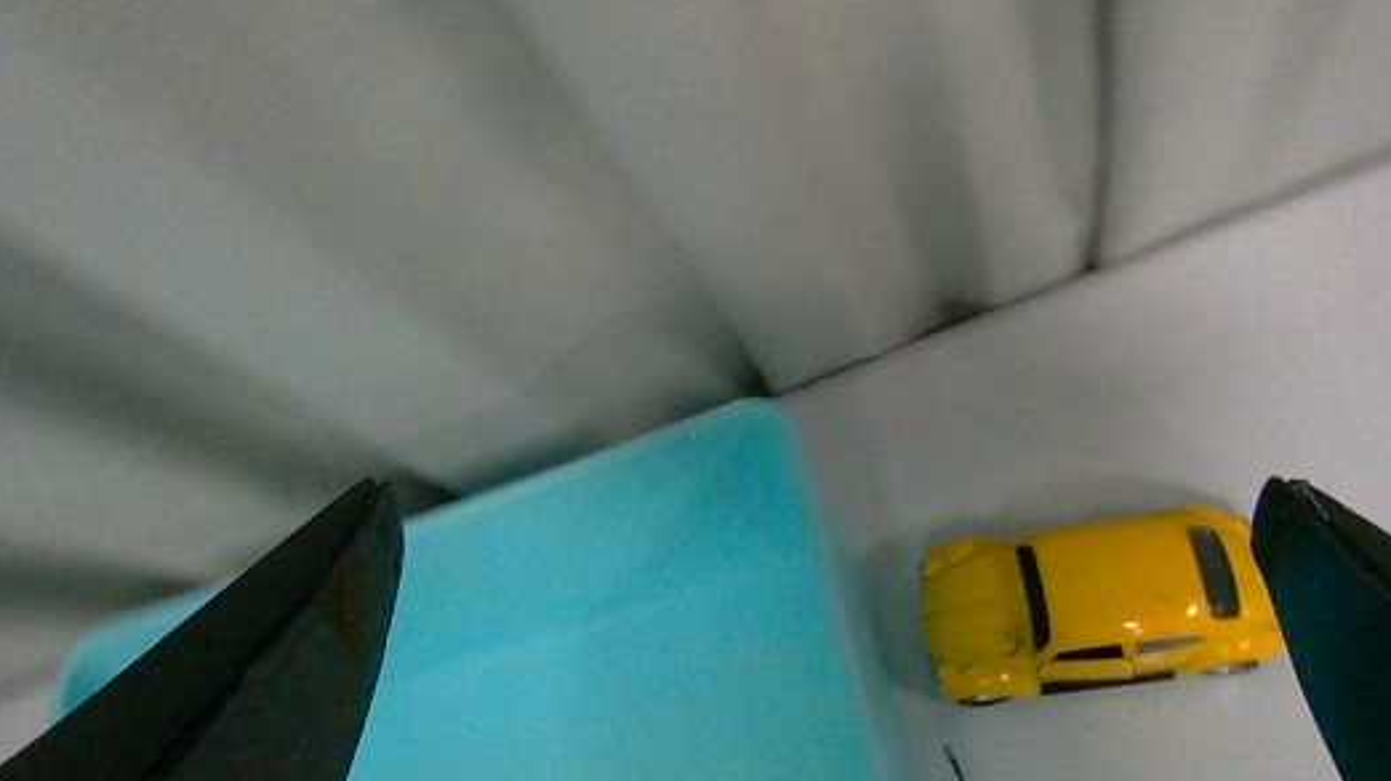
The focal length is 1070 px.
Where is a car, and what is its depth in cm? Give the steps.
Location: (1147, 595)
Edge pixels: (1088, 523), (1110, 685)
Size in pixels = √((1110 - 1088)² + (685 - 523)²) = 163 px
Actual size ≈ 4.5 cm
Depth = focal length × actual size / size in pixels = 1070 × 4.5 / 163 = 29.5 cm
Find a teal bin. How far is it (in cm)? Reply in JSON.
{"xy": [638, 689], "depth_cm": 36.4}
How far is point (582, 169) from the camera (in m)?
0.28
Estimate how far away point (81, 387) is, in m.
0.29
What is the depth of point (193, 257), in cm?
24.9
